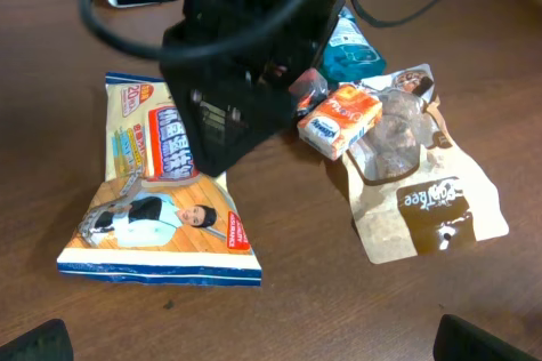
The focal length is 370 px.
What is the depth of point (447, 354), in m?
0.090
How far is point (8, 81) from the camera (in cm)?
36.7
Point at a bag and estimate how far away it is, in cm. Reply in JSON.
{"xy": [163, 211], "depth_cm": 26.4}
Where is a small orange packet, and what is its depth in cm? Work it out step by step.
Location: (339, 114)
Edges: (325, 100), (359, 138)
Size in the image = √((359 − 325)² + (138 − 100)²) = 51 px
Real size ≈ 5.4 cm
Distance = focal length × real size ÷ size in the image = 370 × 5.4 ÷ 51 = 39.2 cm
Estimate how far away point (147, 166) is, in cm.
30.5
